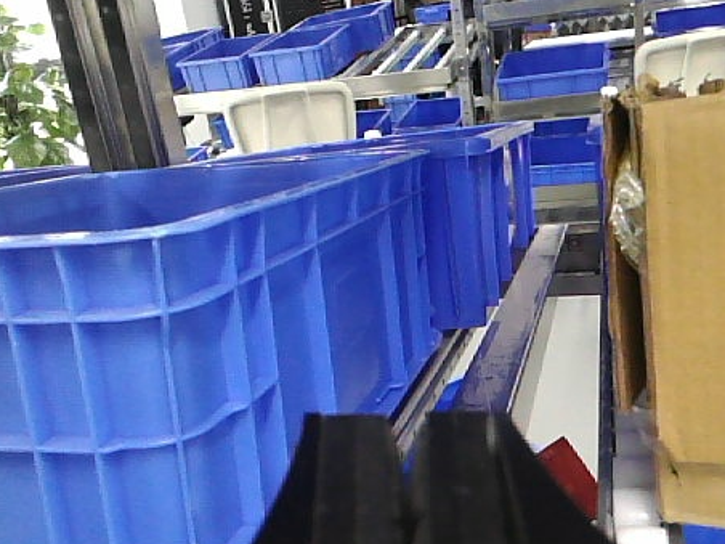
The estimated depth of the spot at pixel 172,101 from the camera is 39.4 in.
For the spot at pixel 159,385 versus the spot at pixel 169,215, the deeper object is the spot at pixel 169,215.
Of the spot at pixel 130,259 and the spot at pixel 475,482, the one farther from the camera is the spot at pixel 130,259.
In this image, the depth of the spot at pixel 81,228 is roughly 27.6 in.
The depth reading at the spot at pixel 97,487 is 11.9 in.
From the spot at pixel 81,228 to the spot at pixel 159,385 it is 18.0 in.
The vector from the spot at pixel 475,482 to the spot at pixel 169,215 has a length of 25.6 in.
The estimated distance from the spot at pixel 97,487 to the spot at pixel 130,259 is 3.6 in.
